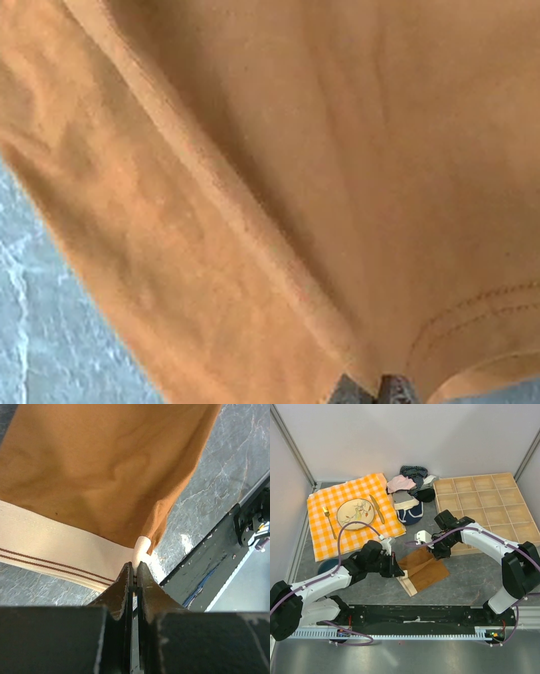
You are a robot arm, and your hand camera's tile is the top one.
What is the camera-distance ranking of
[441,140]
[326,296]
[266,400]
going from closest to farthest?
[326,296], [441,140], [266,400]

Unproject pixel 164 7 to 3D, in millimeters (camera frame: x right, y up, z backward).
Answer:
(-20, 38, -166)

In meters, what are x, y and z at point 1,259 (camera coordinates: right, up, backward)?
(-0.073, -0.017, -0.231)

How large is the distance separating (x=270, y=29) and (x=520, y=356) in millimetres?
101

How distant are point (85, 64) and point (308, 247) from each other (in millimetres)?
80

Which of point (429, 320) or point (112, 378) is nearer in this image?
point (429, 320)

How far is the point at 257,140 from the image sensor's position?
16.5cm

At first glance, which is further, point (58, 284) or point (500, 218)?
point (58, 284)

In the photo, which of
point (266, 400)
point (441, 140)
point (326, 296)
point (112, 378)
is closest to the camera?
point (326, 296)

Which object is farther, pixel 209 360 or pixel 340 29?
pixel 209 360

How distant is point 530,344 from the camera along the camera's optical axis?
185mm

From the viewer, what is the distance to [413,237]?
18.4 centimetres

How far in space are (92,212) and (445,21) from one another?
0.101 m

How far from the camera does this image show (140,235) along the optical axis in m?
0.211

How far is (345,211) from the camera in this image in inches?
6.56

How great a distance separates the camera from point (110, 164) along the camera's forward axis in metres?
0.209

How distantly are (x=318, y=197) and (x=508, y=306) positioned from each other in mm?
58

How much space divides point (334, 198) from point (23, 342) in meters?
0.116

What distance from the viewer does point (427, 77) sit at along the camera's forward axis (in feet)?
0.597

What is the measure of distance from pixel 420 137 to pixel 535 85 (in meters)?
0.029

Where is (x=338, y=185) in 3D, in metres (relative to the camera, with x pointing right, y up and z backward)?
(0.015, 0.003, -0.167)

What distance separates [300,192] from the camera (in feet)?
0.542

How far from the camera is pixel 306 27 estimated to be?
0.566 ft
